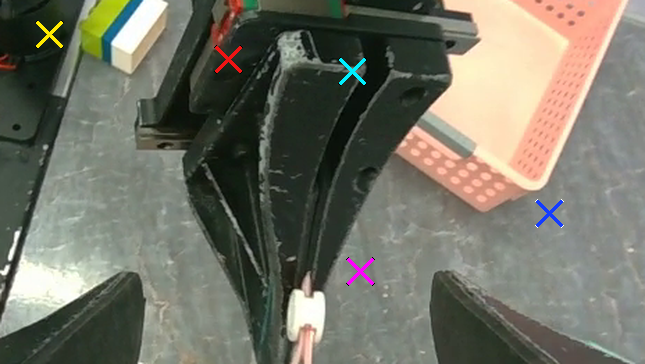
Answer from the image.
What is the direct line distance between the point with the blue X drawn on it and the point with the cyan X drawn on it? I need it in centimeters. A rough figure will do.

approx. 50 centimeters

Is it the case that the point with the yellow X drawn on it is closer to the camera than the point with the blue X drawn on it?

yes

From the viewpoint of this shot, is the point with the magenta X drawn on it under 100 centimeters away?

yes

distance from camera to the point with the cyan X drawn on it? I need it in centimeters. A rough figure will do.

approx. 15 centimeters

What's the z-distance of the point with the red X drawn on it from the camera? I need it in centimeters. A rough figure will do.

approx. 16 centimeters

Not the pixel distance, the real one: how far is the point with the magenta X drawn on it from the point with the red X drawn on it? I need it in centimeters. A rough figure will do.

approx. 37 centimeters

